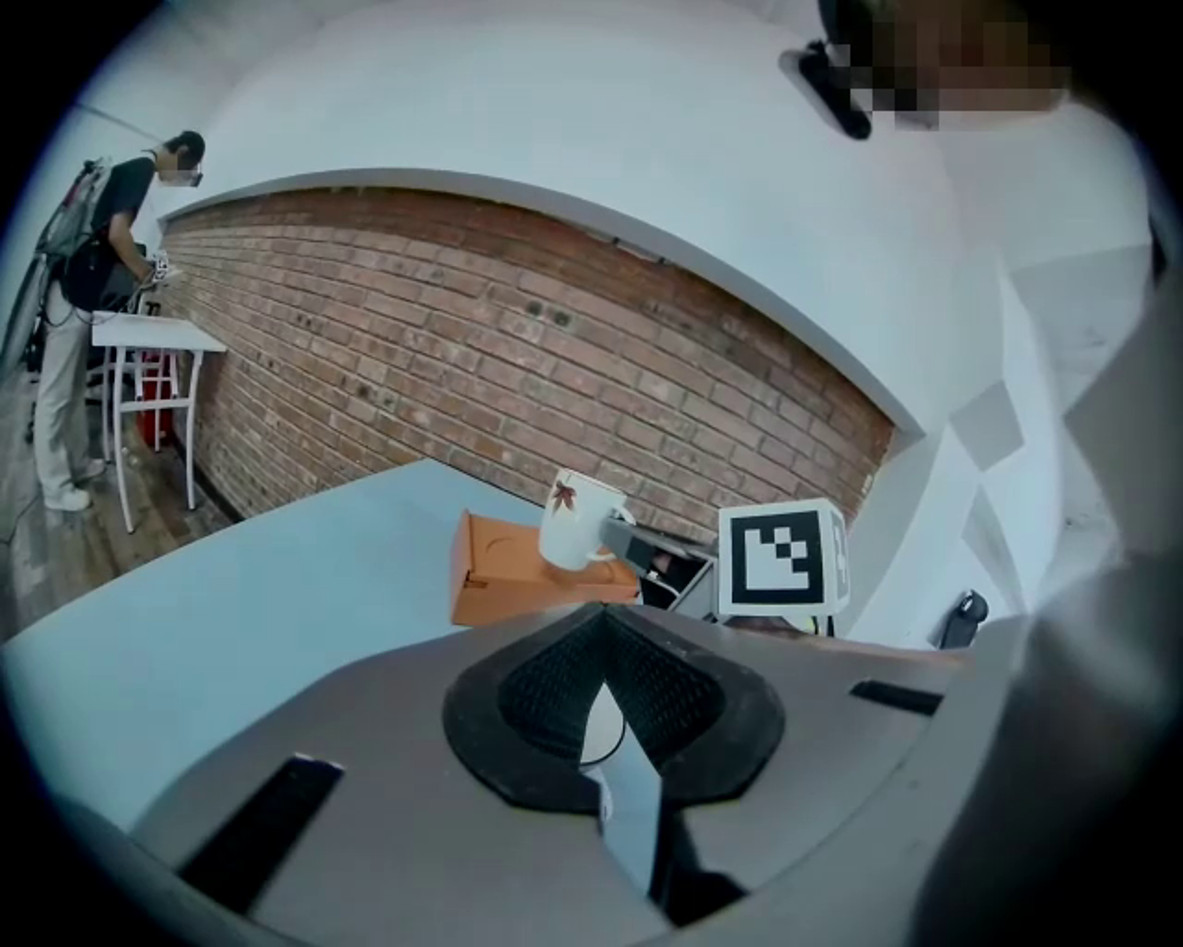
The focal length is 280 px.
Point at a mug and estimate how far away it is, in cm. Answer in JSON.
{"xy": [577, 507], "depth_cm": 26.1}
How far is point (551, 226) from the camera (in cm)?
54.4
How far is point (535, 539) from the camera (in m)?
0.369
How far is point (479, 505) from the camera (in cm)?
54.4
